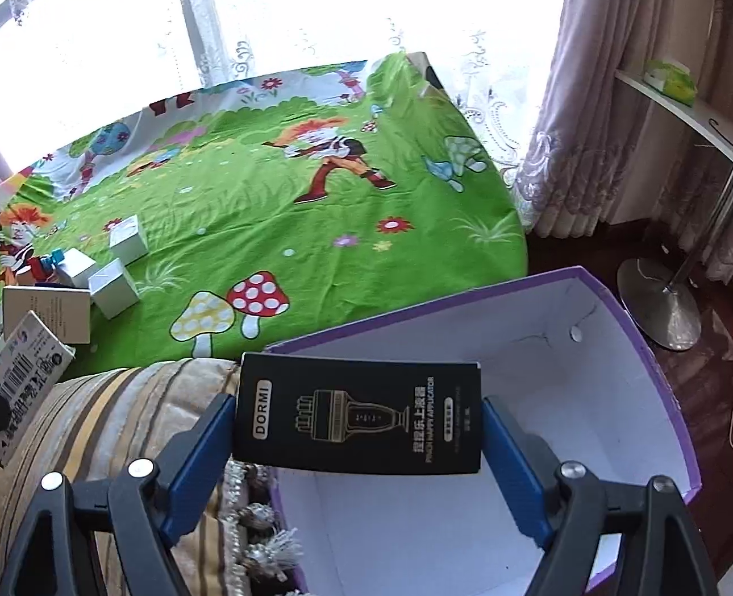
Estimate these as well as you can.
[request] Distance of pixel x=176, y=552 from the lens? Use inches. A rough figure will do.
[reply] Approx. 4 inches
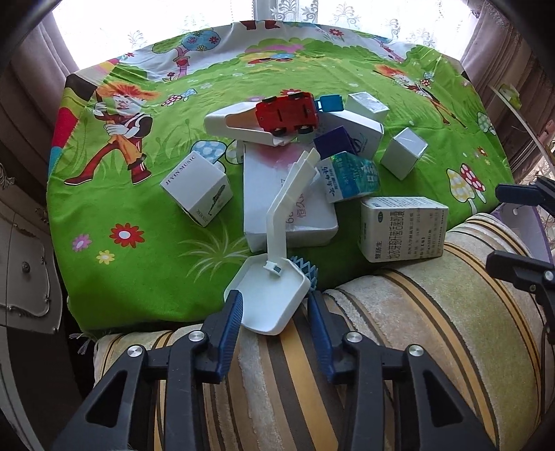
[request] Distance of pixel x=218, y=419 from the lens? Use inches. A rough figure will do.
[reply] Approx. 3 inches
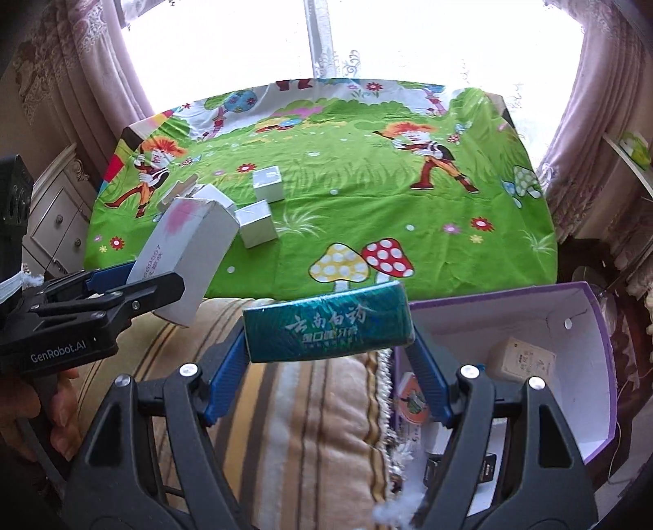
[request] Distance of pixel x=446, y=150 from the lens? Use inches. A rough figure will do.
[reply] Approx. 16 inches
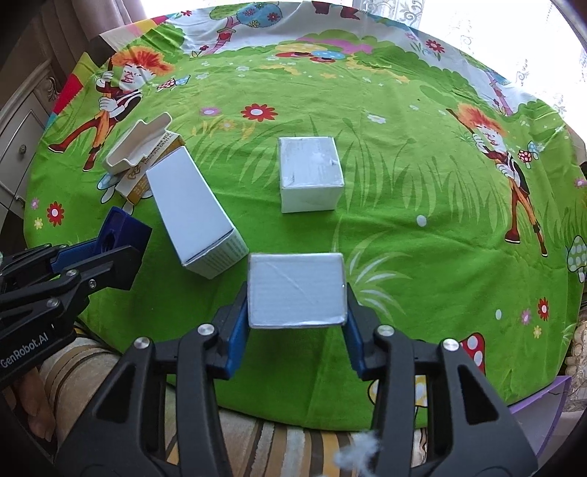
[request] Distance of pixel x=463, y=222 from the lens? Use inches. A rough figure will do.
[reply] Approx. 6 inches
